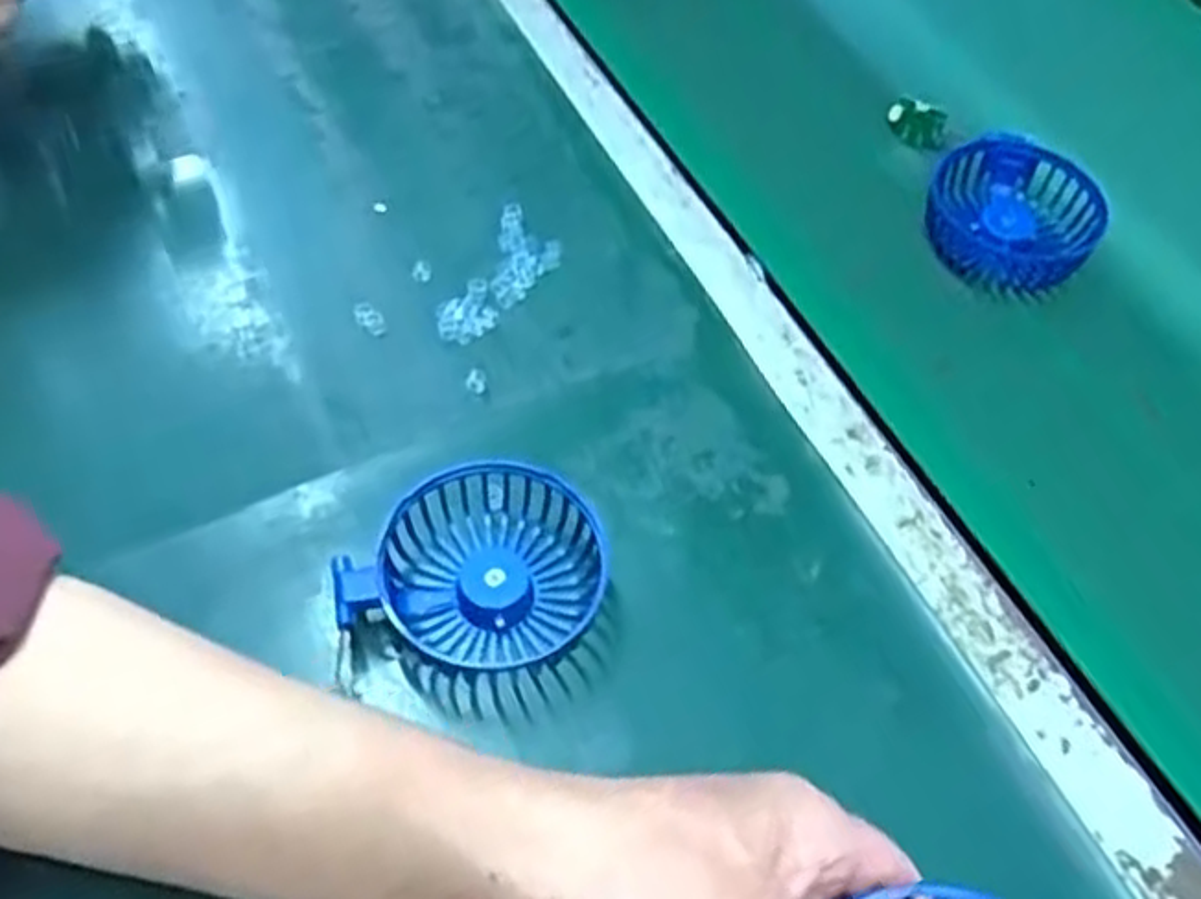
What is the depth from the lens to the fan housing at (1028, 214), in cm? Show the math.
Edges: (924, 214), (1109, 214)
True size across the view ~ 10.0 cm
Size in pixels = 1109 - 924 = 185 px
Focal length ~ 1100 px
Depth = focal length * true size / size in pixels = 1100 * 10.0 / 185 = 59.5 cm
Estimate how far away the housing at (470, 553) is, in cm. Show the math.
Edges: (331, 565), (609, 565)
True size across the view ~ 11.2 cm
Size in pixels = 609 - 331 = 278 px
Depth = focal length * true size / size in pixels = 1100 * 11.2 / 278 = 44.3 cm
